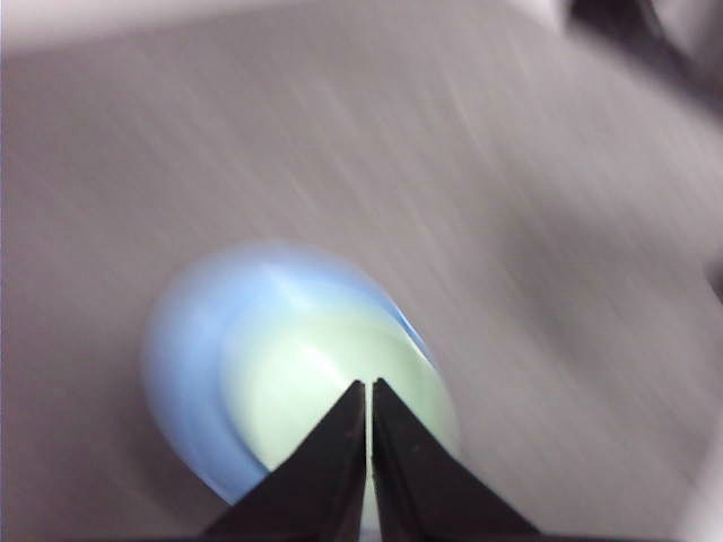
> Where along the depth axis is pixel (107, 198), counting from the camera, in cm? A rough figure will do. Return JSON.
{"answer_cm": 47}
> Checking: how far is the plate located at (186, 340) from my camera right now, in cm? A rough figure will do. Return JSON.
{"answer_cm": 39}
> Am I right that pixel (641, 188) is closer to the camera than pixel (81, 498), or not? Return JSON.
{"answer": false}
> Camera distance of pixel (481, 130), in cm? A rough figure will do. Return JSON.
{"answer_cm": 68}
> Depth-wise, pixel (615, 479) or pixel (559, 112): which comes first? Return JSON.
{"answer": "pixel (615, 479)"}
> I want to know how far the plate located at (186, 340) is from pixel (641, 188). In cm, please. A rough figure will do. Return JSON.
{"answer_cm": 59}
